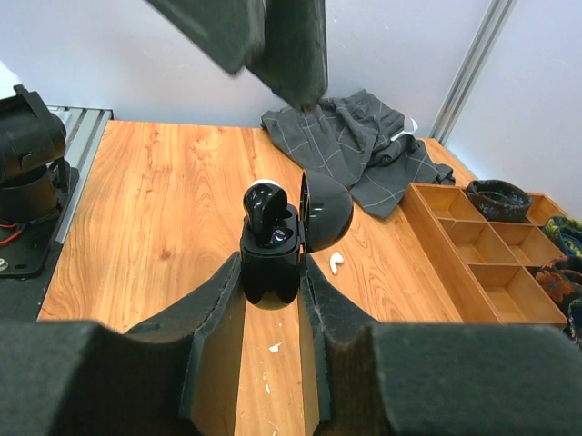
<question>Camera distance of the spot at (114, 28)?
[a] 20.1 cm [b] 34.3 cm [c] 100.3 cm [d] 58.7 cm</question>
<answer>[d]</answer>
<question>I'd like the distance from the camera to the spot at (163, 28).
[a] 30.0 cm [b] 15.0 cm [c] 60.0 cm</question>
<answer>[c]</answer>
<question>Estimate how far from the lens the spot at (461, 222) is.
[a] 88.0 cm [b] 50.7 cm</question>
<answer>[b]</answer>
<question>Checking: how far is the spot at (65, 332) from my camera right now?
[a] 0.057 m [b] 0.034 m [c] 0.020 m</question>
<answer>[b]</answer>
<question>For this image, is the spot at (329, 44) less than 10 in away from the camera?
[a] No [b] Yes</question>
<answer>[a]</answer>
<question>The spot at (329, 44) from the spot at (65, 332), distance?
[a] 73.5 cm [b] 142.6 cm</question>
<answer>[a]</answer>
